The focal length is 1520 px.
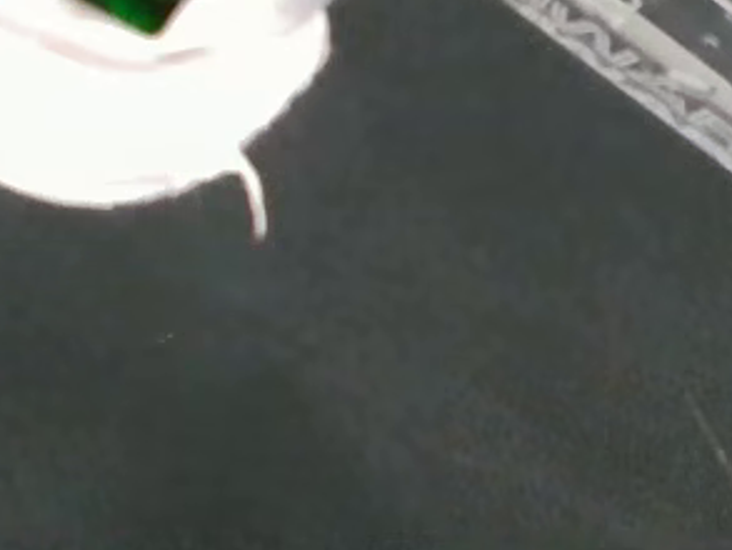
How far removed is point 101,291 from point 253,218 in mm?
26

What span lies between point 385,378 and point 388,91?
4.8 cm

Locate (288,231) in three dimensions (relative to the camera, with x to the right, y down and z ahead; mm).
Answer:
(-12, -7, 241)

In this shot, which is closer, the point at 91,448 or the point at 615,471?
the point at 91,448

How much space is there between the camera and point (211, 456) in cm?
23.0

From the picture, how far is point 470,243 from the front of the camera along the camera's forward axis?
0.818 ft

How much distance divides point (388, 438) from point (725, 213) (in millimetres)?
75

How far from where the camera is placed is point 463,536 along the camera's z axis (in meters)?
0.24

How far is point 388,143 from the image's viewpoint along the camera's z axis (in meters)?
0.25

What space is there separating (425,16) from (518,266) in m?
0.04

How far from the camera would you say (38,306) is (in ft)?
0.74

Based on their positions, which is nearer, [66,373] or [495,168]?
[66,373]

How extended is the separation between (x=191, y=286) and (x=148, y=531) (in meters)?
0.04

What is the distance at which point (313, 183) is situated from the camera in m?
0.24

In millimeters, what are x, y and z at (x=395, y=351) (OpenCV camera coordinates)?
(5, 12, 242)

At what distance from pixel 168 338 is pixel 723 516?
97mm

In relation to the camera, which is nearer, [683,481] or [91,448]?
[91,448]

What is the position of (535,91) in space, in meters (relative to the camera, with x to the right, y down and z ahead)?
(0.029, -0.031, 0.258)

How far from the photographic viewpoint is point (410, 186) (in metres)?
0.25

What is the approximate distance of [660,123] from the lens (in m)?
0.26

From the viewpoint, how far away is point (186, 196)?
0.24 metres
